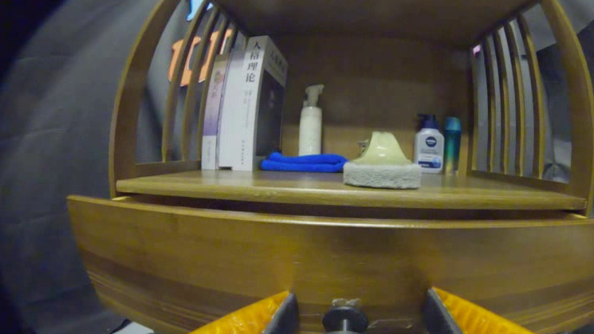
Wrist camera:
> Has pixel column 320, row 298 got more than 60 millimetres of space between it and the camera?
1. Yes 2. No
1
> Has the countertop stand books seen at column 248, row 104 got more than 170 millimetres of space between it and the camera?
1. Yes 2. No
1
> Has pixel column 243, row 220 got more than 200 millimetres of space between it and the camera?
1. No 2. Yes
1
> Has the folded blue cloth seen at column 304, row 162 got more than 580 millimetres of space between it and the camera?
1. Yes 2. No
2
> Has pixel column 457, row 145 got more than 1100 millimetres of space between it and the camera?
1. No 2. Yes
1
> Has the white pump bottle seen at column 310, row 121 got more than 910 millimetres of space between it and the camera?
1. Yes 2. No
2
